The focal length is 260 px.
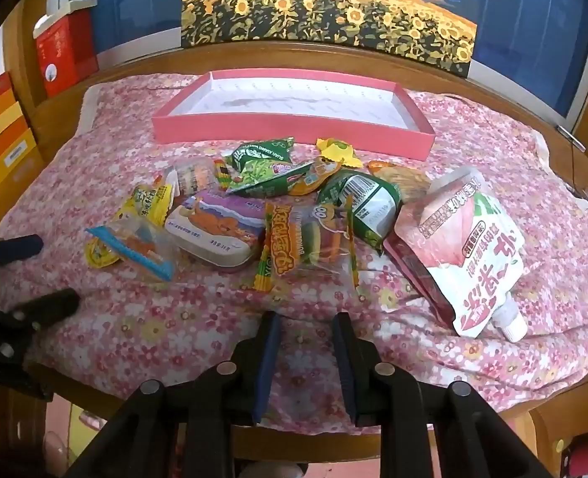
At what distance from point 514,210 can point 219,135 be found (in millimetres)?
300

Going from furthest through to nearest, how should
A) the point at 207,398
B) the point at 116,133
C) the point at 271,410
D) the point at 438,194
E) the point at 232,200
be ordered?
the point at 116,133 > the point at 232,200 > the point at 438,194 > the point at 271,410 > the point at 207,398

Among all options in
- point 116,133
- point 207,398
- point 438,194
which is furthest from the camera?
point 116,133

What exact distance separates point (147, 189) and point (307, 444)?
17.7 centimetres

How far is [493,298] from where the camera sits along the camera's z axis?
10.2 centimetres

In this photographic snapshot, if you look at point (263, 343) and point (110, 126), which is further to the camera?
point (110, 126)

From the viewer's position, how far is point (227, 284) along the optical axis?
12.6 cm

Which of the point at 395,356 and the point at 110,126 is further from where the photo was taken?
the point at 110,126

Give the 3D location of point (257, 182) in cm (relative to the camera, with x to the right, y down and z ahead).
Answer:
(-2.3, -3.5, 15.7)

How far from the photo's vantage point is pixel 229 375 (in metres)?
0.071

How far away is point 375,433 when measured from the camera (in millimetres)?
85

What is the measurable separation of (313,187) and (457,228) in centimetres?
9.6

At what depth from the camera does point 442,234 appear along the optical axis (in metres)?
0.107

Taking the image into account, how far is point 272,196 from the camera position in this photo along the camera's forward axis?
0.170 m

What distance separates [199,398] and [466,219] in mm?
137

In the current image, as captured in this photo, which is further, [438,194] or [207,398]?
[438,194]

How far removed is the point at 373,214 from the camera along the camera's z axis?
0.459ft

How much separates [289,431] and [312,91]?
1.243 ft

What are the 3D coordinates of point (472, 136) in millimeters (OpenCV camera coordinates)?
(249, -152, 278)

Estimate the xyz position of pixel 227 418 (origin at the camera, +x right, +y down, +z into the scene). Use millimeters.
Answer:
(-19, 49, 57)

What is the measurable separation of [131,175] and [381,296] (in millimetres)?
221

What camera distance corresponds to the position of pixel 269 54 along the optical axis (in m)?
0.307

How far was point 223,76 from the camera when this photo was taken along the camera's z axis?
32.0 centimetres
